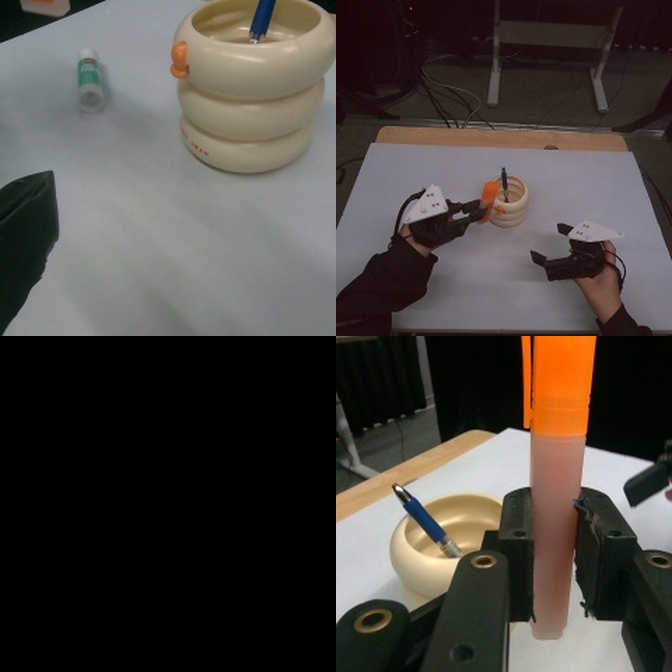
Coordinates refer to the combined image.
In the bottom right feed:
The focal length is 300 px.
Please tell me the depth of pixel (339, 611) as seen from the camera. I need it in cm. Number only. 28.9
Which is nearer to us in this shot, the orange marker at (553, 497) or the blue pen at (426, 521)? orange marker
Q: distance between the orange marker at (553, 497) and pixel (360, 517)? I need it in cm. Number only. 37.6
